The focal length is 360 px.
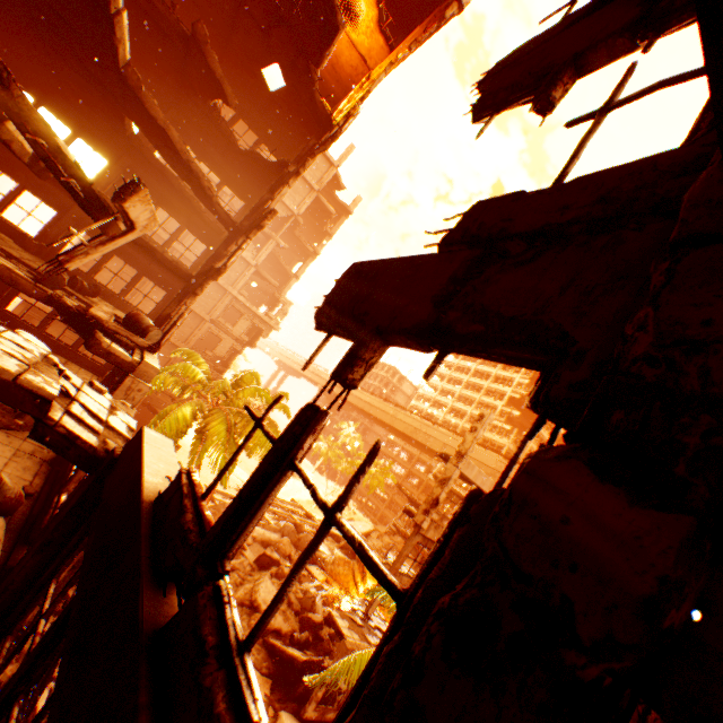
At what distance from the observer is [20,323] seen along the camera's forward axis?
49.5 feet

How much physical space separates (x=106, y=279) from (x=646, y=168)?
33.1m

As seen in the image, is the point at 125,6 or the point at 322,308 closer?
the point at 322,308

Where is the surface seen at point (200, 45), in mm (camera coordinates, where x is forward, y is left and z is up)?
(11461, 5104, 10010)

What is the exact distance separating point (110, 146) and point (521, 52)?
59.1 feet

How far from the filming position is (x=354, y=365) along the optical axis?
2.41 meters

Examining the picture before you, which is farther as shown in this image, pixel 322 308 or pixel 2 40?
pixel 2 40

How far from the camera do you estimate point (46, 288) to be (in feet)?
33.6

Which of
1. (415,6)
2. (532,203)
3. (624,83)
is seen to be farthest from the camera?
(415,6)

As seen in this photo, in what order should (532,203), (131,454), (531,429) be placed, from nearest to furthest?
1. (531,429)
2. (532,203)
3. (131,454)

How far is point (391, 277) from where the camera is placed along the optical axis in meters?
2.74

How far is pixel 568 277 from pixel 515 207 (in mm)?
813

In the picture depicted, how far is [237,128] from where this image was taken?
32656mm

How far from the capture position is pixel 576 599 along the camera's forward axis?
2.54 ft

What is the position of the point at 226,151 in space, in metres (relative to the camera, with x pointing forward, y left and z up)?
(16.70, 6.24, 9.68)

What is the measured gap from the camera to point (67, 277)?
11102 mm

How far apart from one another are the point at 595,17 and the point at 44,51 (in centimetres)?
1600

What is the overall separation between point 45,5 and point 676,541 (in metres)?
14.9

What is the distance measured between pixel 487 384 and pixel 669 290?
233 feet

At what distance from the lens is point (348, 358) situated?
2439 mm

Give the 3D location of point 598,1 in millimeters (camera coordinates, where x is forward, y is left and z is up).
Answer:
(3271, -2142, 3256)

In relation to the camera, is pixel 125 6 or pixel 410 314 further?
pixel 125 6

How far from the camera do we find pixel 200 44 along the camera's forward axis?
11.4 m
